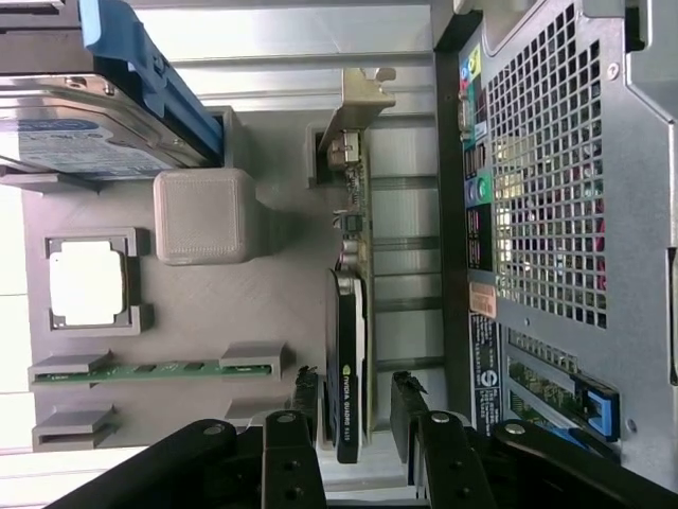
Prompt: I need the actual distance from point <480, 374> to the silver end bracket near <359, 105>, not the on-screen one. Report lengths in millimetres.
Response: 186 mm.

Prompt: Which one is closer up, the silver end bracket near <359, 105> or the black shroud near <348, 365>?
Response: The silver end bracket.

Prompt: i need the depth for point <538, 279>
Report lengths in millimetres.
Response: 173 mm.

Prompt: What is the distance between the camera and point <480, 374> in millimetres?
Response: 258 mm.

